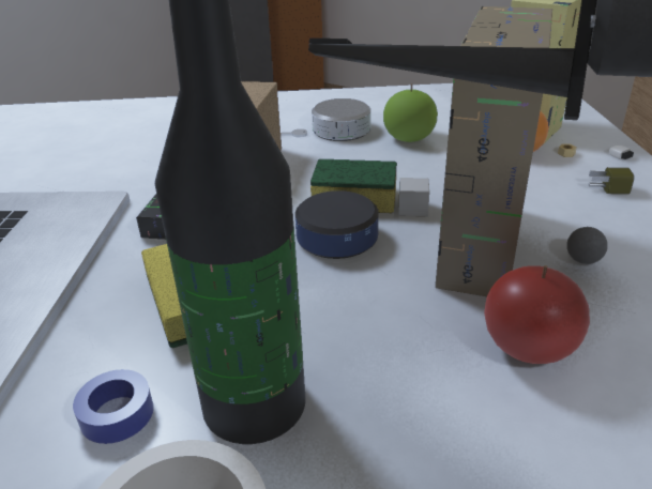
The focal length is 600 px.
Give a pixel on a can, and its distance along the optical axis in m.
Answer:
(336,224), 0.578 m

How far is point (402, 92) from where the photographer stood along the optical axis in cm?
79.4

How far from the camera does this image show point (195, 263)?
32.8 cm

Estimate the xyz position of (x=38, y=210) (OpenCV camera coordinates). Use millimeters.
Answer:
(-323, -38, 666)

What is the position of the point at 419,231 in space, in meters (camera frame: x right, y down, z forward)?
(0.098, -0.014, 0.627)

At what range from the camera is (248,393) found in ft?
1.25

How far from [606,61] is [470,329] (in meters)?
0.29

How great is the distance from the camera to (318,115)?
0.82m

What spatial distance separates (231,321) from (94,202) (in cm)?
40.1

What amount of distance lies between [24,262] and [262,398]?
32.9 cm

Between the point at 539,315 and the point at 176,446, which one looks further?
the point at 539,315

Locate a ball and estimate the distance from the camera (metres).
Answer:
[587, 245], 0.548 metres

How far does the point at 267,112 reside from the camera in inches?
28.69

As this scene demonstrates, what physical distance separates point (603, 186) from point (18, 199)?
0.68 metres

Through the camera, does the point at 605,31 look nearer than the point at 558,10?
Yes

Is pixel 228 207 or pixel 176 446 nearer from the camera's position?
pixel 228 207

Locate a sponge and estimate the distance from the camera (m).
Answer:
(358, 180), 0.651 m

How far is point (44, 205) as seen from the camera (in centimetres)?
67.4

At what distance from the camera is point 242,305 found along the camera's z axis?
1.119ft

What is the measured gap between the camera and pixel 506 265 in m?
0.51
